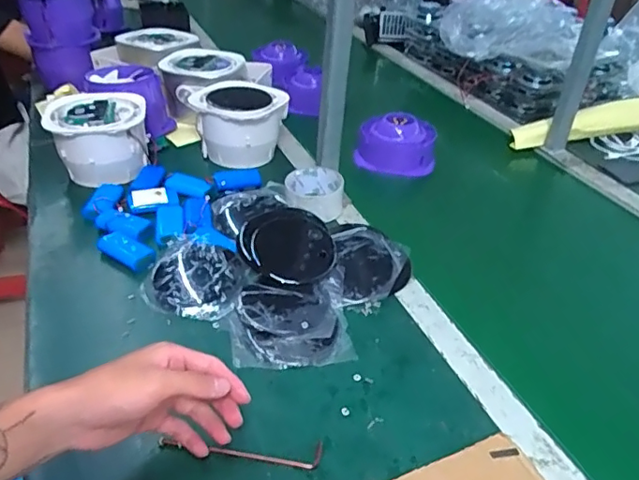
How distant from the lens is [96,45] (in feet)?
3.588

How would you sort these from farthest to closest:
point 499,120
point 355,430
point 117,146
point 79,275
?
point 499,120 > point 117,146 > point 79,275 > point 355,430

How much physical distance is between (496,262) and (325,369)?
1.759 ft

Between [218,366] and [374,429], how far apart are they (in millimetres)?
159

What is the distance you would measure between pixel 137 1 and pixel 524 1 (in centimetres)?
126.8

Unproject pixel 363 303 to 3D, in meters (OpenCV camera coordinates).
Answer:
(0.050, 0.073, 0.620)

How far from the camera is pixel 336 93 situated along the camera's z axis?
0.762 meters

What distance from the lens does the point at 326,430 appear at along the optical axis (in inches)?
19.22

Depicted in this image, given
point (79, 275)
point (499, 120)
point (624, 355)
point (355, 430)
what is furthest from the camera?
point (499, 120)

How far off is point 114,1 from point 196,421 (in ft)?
4.480

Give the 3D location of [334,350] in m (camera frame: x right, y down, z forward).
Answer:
(0.016, 0.114, 0.555)

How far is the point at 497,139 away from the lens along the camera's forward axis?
102.9 cm

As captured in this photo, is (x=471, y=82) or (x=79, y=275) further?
(x=471, y=82)

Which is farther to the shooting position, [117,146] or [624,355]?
[624,355]

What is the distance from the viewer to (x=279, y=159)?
35.96 inches

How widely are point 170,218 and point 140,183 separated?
10.4 centimetres

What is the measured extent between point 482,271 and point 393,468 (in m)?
0.576

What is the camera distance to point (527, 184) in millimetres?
984

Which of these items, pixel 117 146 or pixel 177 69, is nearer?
pixel 117 146

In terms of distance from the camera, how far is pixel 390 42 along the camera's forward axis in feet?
4.849

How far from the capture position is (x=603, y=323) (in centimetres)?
90.9

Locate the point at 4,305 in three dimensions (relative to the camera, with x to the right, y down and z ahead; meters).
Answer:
(-0.947, 0.196, 1.615)

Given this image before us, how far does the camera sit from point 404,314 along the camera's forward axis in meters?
0.614
